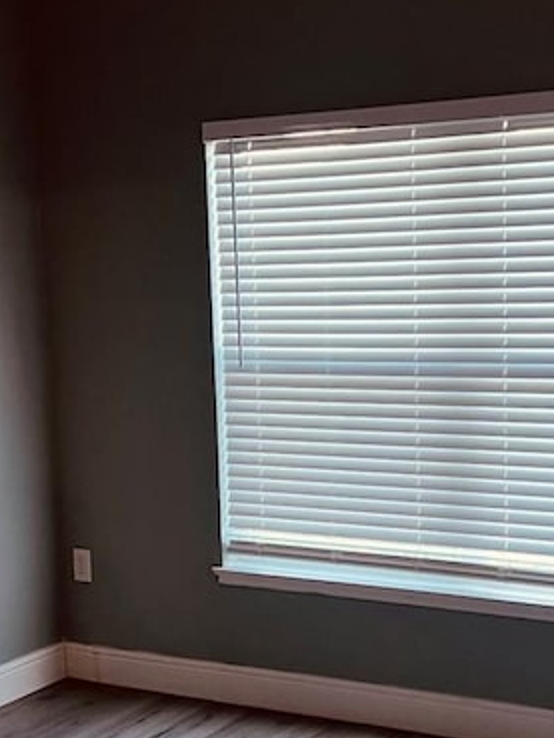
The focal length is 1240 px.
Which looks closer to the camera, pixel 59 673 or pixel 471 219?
pixel 471 219

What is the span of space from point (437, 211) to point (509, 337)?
0.44 metres

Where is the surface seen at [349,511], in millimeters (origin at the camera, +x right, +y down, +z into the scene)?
(232, 457, 3954)

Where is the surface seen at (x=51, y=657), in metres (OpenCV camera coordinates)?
(-0.81, 1.04, 4.49)

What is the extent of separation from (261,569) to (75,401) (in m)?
0.94

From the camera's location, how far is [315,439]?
13.2 feet

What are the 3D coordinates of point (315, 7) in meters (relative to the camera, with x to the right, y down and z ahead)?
(0.12, -1.10, 3.87)

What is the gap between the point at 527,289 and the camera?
3552mm

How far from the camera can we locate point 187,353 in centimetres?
422

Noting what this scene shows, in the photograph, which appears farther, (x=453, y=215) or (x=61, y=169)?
(x=61, y=169)

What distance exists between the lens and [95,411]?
14.6 feet

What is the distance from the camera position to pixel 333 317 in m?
3.93

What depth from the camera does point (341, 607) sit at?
3945 millimetres

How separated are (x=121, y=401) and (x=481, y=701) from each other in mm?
1622

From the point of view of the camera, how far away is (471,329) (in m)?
3.66

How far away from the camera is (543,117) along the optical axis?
3.48 meters

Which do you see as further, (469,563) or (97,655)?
(97,655)

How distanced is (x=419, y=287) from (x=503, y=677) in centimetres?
120

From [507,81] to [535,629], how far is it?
1589mm

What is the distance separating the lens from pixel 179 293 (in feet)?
13.8

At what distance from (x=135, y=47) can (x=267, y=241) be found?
0.82 m
